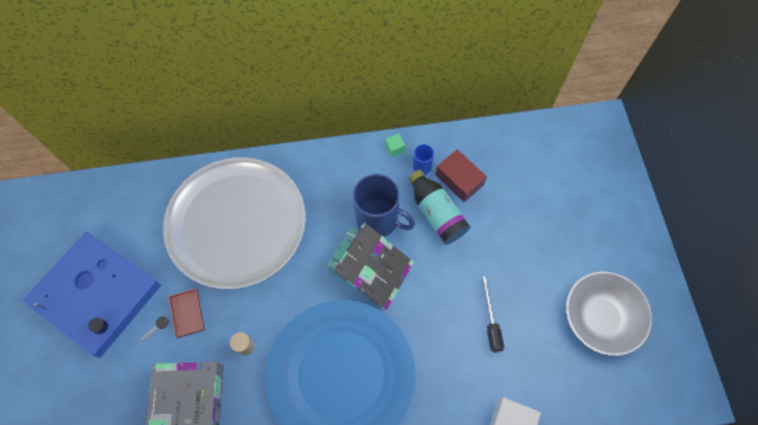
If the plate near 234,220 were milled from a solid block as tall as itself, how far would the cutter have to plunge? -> Approx. 2.0 centimetres.
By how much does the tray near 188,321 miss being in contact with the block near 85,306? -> Approx. 2.8 centimetres.
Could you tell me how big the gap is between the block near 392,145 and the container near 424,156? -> Approx. 2.7 centimetres.
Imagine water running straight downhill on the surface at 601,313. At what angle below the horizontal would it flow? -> Approx. 0 degrees.
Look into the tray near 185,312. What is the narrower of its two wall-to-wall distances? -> Approx. 4.5 centimetres.
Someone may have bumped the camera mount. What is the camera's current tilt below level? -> Approx. 68 degrees.
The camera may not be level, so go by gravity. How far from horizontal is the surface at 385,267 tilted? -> Approx. 36 degrees.
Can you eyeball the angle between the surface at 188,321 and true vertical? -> Approx. 90 degrees.
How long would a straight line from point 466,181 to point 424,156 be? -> Approx. 10.1 centimetres.
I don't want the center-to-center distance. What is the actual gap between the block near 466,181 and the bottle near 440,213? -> Approx. 1.9 centimetres.
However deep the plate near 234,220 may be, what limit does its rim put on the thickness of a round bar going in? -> Approx. 25.1 centimetres.
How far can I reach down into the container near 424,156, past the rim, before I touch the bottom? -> Approx. 5.3 centimetres.
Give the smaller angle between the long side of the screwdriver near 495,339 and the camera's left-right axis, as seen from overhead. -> Approx. 83 degrees.
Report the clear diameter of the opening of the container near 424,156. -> Approx. 3.4 centimetres.
